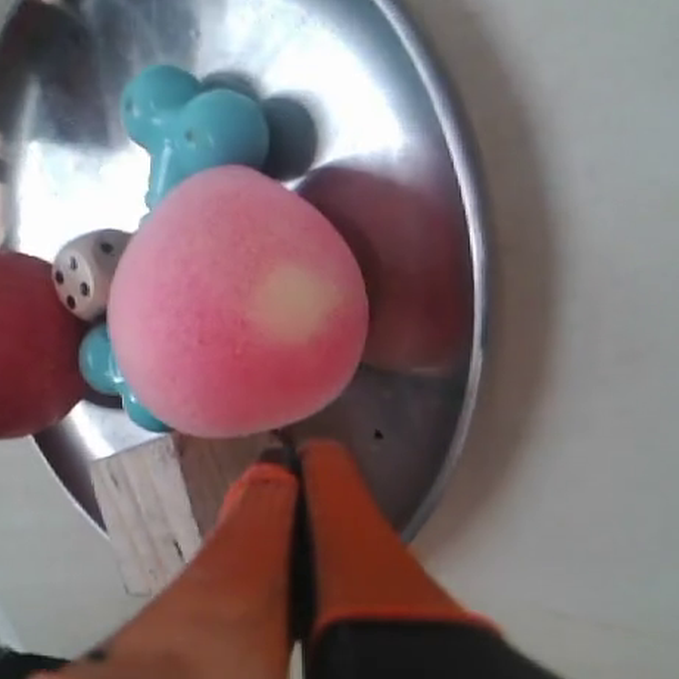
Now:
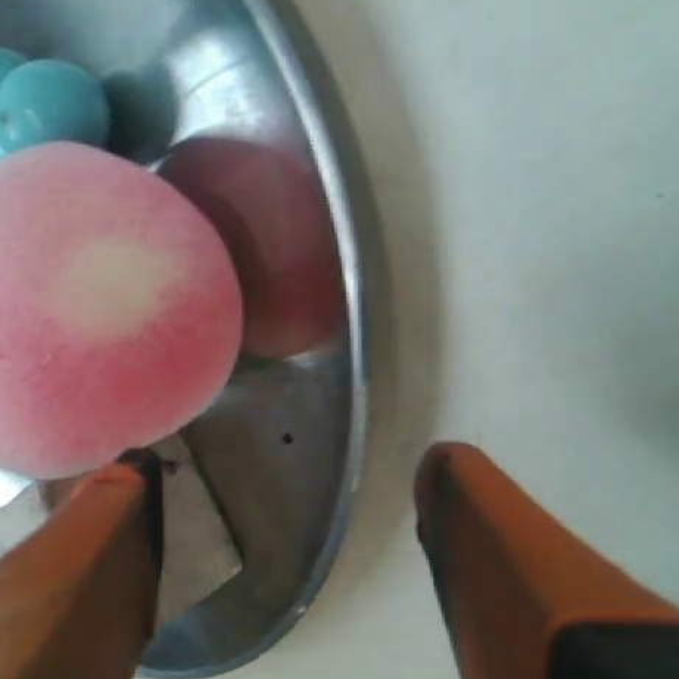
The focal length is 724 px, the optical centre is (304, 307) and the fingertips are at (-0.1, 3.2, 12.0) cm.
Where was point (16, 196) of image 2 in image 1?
[223, 219]
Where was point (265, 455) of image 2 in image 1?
[358, 445]
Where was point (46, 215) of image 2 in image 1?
[247, 239]
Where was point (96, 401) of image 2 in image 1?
[264, 388]
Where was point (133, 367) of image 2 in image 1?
[297, 367]
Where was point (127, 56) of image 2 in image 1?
[287, 87]
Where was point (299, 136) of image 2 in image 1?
[439, 182]
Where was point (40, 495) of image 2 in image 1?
[174, 447]
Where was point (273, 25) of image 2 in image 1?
[437, 92]
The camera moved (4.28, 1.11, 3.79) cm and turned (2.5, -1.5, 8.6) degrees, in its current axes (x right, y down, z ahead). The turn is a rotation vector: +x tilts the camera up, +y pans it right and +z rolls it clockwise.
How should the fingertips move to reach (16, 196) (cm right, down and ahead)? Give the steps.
Same point in image 1: (223, 219)
Lens distortion: small
Without the rotation = (223, 219) rotated by (-2.5, 1.5, -8.6) degrees = (233, 263)
Parallax in x = 233 − 16 = 217 px
Pixels from centre = 233 − 304 = -71 px
Depth = (focal length × move right − pixels from centre × move ahead) / parallax = (724 × 4.28 − (-71) × 3.79) / 217 = (3098.72 − (-269.09)) / 217 = 3367.81 / 217 = 15.5 cm
Right of the camera = (x − centre x) × depth / focal length = (16 − 304) × 15.5 / 724 = -6.2 cm
Down from the camera = (y − centre y) × depth / focal length = (196 − 307) × 15.5 / 724 = -2.4 cm
Offset = (right, down, depth) − fingertips = (-6.2, -2.4, 15.5) − (-0.1, 3.2, 12.0) = (-6.1, -5.6, 3.5) cm
Between the fingers? no
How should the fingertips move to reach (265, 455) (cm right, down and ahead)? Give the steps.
Same point in image 1: (358, 445)
Lens distortion: small
Without the rotation = (358, 445) rotated by (-2.5, 1.5, -8.6) degrees = (400, 467)
Parallax in x = 400 − 265 = 135 px
Pixels from centre = 400 − 304 = 96 px
Depth = (focal length × move right − pixels from centre × move ahead) / parallax = (724 × 4.28 − 96 × 3.79) / 135 = (3098.72 − 363.84) / 135 = 2734.88 / 135 = 20.3 cm
Right of the camera = (x − centre x) × depth / focal length = (265 − 304) × 20.3 / 724 = -1.1 cm
Down from the camera = (y − centre y) × depth / focal length = (455 − 307) × 20.3 / 724 = 4.1 cm
Offset = (right, down, depth) − fingertips = (-1.1, 4.1, 20.3) − (-0.1, 3.2, 12.0) = (-1.0, 0.9, 8.3) cm
Between the fingers? no
